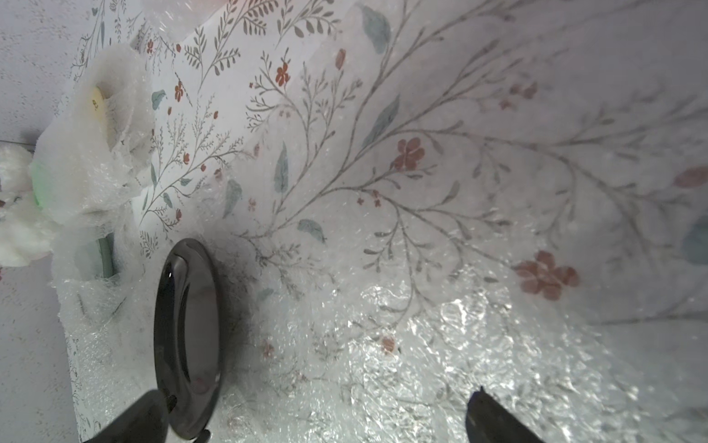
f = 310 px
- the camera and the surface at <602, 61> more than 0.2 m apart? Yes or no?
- no
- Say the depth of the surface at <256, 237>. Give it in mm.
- 225 mm
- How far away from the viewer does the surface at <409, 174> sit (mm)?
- 161 mm
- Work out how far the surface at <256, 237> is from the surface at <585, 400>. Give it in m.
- 0.198 m
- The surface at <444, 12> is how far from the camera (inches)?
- 5.9 in
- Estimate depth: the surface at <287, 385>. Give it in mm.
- 211 mm
